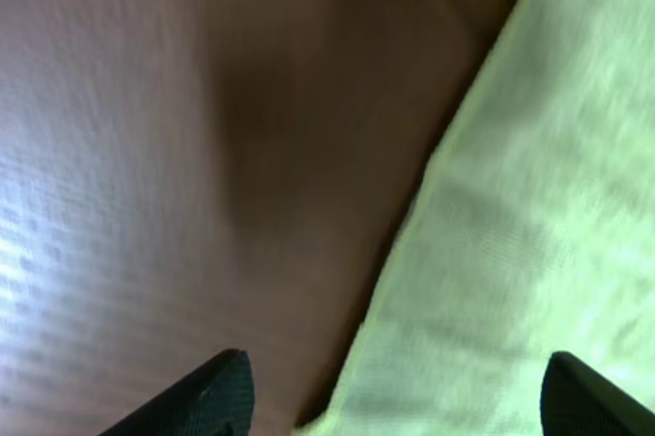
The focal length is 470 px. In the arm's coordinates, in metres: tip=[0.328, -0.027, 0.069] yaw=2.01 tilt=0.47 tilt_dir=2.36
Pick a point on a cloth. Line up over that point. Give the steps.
Cloth: at (639, 183)
Spot straight below the gripper: (291, 240)
Offset right in the picture: about 0.171 m
Offset up in the picture: about 0.004 m
Picture right, in the arm's axes = (cos(yaw), sin(yaw)) = (cos(2.01), sin(2.01)) = (-0.425, 0.905)
Picture up, in the arm's axes = (-sin(yaw), cos(yaw)) = (-0.905, -0.425)
Move = offset right * picture right + offset up * picture up = 0.171 * (-0.425, 0.905) + 0.004 * (-0.905, -0.425) = (-0.076, 0.153) m
Target = tip + move = (0.328, -0.027) + (-0.076, 0.153) = (0.252, 0.126) m
Length of the move = sqrt((-0.076)^2 + 0.153^2) = 0.171 m
Lined up to begin with (within 0.02 m)? 0.171 >= 0.02, so no
